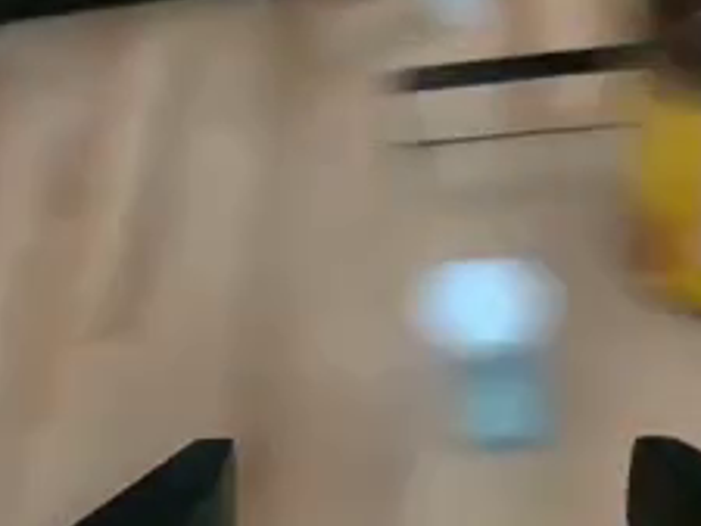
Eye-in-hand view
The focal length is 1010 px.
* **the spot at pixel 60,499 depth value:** 0.488 m.
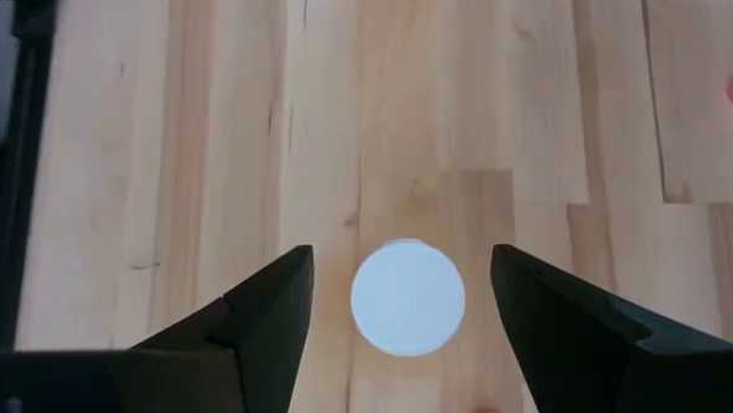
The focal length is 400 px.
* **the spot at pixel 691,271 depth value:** 0.222 m.
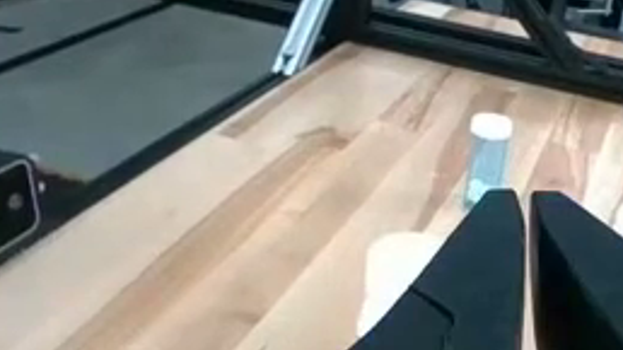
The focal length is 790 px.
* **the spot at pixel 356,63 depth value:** 0.749 m.
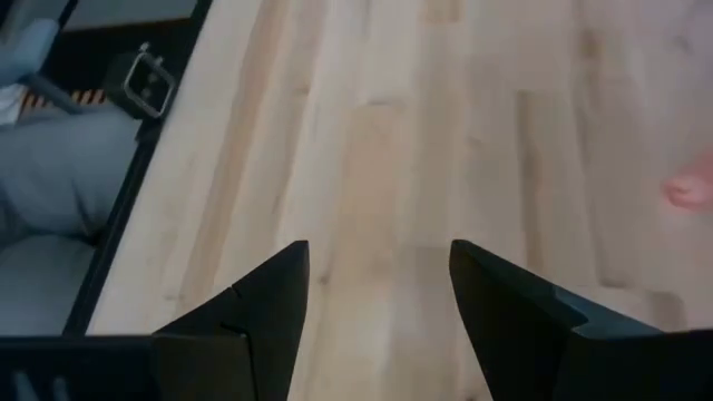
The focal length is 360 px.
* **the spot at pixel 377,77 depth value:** 0.328 m.
